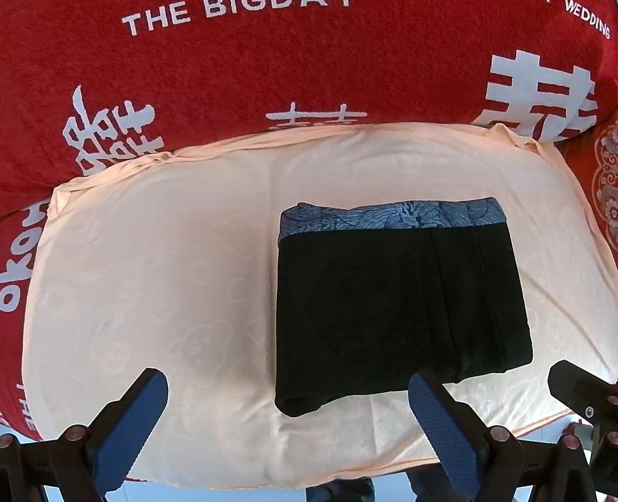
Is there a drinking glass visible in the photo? No, there is not.
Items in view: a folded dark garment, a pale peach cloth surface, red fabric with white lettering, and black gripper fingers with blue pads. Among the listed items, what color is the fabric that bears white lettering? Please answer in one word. Red
Depth reading at the peach cushion at pixel (171, 267)? Roughly is fine. Reply in plain English. In camera coordinates, the peach cushion at pixel (171, 267) has a depth of 36 centimetres.
From the camera, how far is the point at pixel (238, 68)? Roughly is fine. Reply in plain English. The camera is separated from the point at pixel (238, 68) by 32 centimetres.
Would you say the surface at (260, 465) lies more than 60 centimetres from where the camera is? Write 1 for yes and 0 for no. 0
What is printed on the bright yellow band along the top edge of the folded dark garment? The band along the top edge of the garment is blue rather than yellow, and it bears a dark line pattern.
